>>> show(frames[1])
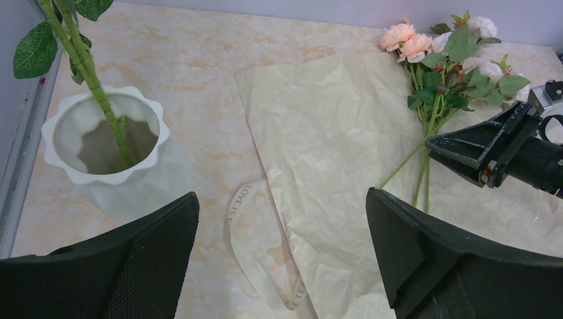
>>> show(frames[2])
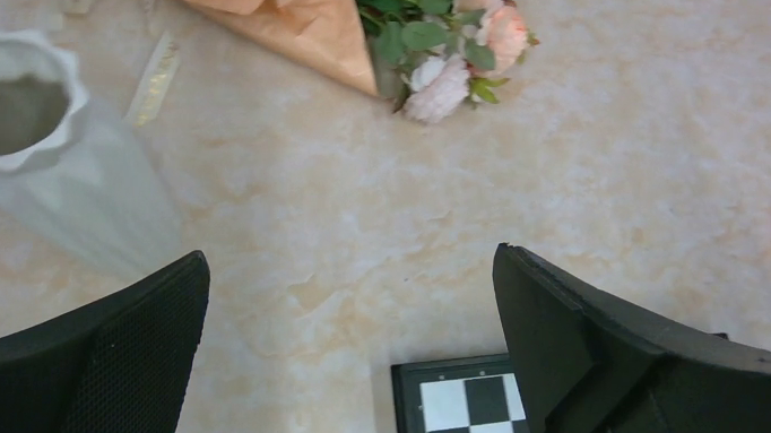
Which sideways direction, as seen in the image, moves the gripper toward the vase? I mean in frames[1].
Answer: left
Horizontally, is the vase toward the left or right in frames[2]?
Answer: left
